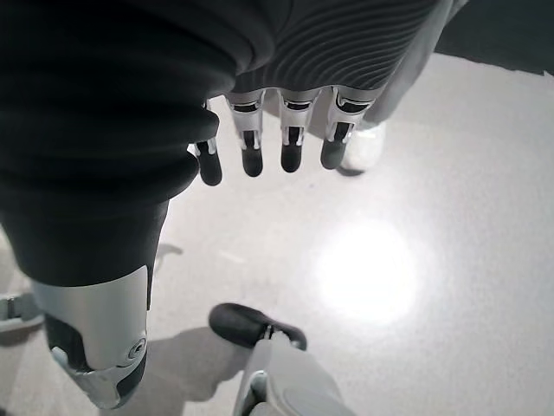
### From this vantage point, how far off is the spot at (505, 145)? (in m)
~0.567 m.

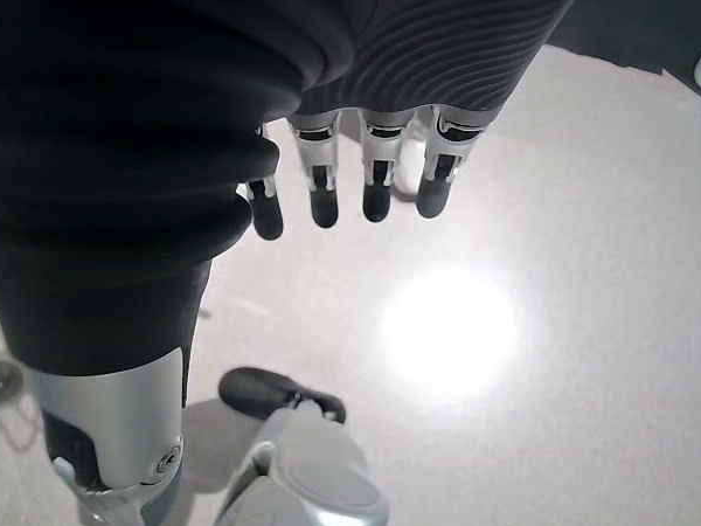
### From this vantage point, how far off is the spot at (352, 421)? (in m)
~0.514 m.

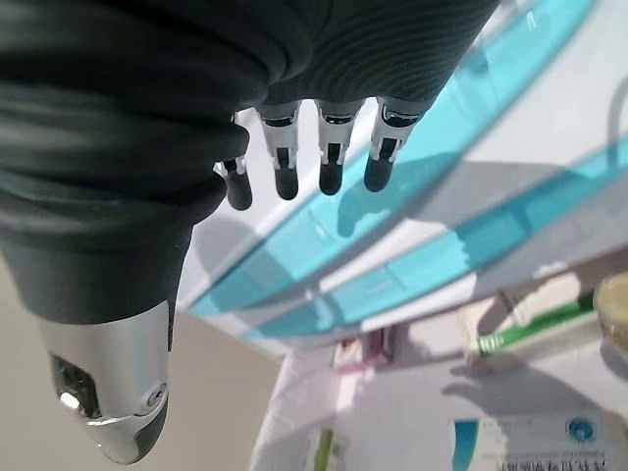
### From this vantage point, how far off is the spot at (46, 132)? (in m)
~0.036 m.

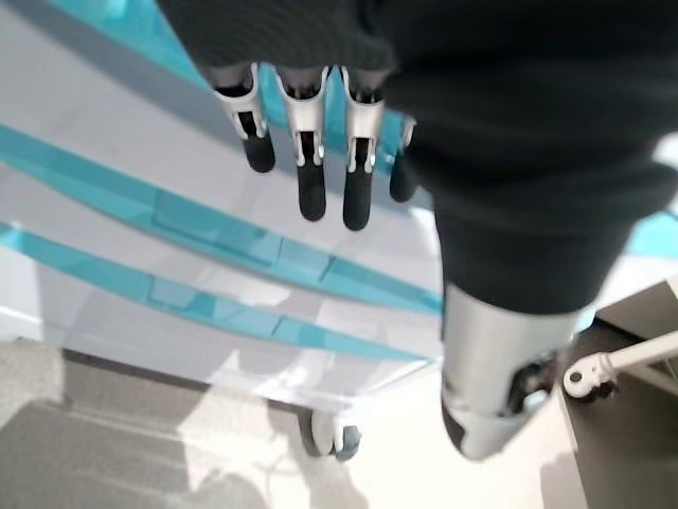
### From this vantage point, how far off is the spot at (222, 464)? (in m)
~0.480 m.

